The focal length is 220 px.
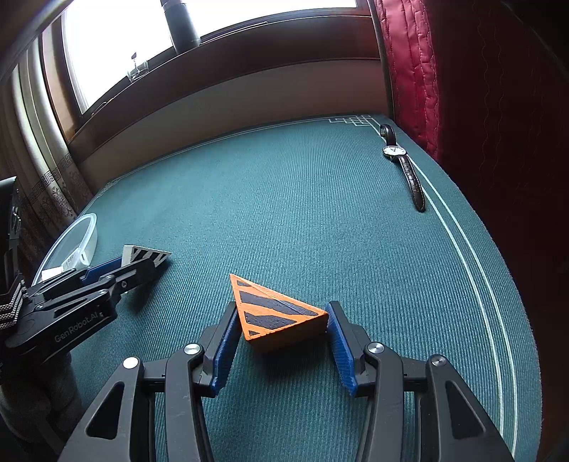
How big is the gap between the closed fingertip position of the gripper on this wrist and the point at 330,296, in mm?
29

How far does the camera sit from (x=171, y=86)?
35.2 cm

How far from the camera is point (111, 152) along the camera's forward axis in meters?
0.474

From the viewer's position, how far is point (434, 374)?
5.3cm

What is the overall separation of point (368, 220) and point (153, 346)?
19.5 centimetres

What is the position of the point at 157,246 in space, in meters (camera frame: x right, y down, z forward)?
(-0.137, -0.004, 0.206)

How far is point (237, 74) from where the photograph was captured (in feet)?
1.134

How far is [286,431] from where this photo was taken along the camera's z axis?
0.084 metres

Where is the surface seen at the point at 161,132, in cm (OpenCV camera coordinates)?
(-32.5, -30.7, 44.3)

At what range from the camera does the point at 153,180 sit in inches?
13.48

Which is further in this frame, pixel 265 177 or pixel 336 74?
pixel 336 74

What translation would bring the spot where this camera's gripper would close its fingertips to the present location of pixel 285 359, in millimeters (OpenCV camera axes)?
(-1, 25, -17)

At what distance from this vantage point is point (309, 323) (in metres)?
0.096

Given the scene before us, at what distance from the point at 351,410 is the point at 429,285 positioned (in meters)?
0.091

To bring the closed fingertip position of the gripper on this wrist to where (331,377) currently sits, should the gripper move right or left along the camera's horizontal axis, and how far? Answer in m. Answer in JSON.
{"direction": "right", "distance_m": 0.023}

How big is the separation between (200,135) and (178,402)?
550mm

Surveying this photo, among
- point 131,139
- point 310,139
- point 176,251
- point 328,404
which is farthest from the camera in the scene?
point 131,139

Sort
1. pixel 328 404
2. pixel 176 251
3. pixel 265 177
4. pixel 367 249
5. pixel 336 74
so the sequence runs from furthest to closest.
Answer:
pixel 336 74, pixel 265 177, pixel 176 251, pixel 367 249, pixel 328 404

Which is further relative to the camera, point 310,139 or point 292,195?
point 310,139

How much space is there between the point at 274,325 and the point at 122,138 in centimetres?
68.8

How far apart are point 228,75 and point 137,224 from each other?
14.27 inches

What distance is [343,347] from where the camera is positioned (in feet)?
0.257

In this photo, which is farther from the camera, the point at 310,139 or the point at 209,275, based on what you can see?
the point at 310,139

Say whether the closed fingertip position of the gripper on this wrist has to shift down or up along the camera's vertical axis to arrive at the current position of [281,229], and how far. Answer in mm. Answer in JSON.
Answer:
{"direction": "up", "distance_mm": 54}

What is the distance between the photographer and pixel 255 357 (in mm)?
116

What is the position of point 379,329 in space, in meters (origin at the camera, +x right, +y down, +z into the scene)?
(0.054, 0.046, 0.111)

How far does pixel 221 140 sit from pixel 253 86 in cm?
14.5
